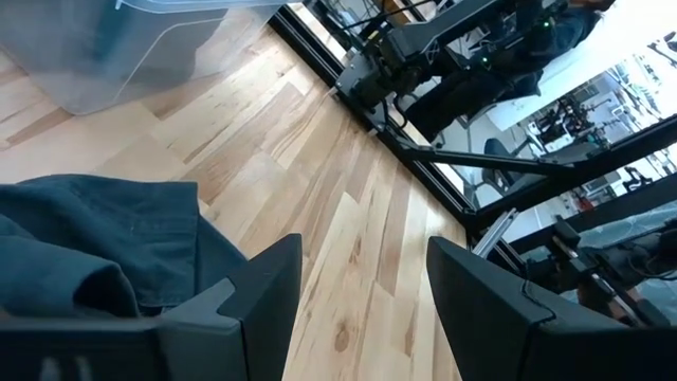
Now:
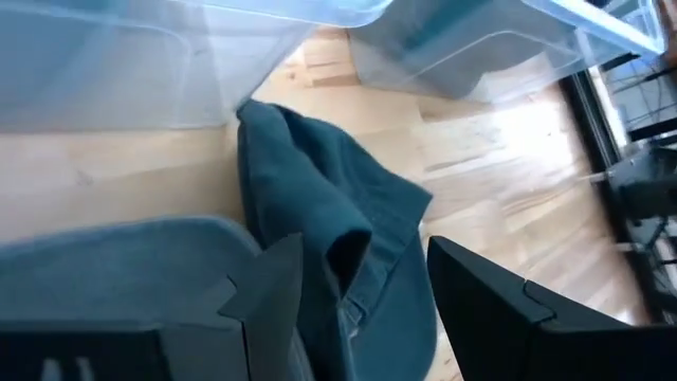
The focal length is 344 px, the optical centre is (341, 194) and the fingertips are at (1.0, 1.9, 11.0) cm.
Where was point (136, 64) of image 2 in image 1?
out of view
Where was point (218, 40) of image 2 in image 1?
out of view
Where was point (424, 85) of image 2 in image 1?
[143, 86]
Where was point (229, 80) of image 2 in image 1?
out of view
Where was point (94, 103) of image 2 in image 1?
out of view
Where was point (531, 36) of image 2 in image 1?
[201, 21]
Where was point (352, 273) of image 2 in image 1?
[125, 301]
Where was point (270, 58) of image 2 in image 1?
out of view
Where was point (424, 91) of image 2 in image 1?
[147, 91]
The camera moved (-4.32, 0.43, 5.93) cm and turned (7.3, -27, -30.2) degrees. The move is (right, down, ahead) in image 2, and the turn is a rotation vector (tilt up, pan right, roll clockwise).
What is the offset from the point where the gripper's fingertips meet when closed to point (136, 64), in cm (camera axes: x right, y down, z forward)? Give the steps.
Same point in image 1: out of view, so can't triangulate
Depth: about 13.0 cm
Right of the camera = (x - centre x) * depth / focal length = (136 - 341) * 13.0 / 344 = -7.7 cm
Down from the camera = (y - centre y) * depth / focal length = (64 - 194) * 13.0 / 344 = -4.9 cm
Offset = (right, down, depth) - fingertips = (-7.7, -4.9, 13.0) - (1.0, 1.9, 11.0) = (-8.7, -6.8, 2.0) cm
Between the fingers? no
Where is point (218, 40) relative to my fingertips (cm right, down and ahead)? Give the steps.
Same point in image 1: out of view, so can't triangulate
Depth: about 12.5 cm
Right of the camera = (x - centre x) * depth / focal length = (218 - 341) * 12.5 / 344 = -4.5 cm
Down from the camera = (y - centre y) * depth / focal length = (40 - 194) * 12.5 / 344 = -5.6 cm
Offset = (right, down, depth) - fingertips = (-4.5, -5.6, 12.5) - (1.0, 1.9, 11.0) = (-5.5, -7.5, 1.5) cm
Between the fingers? no
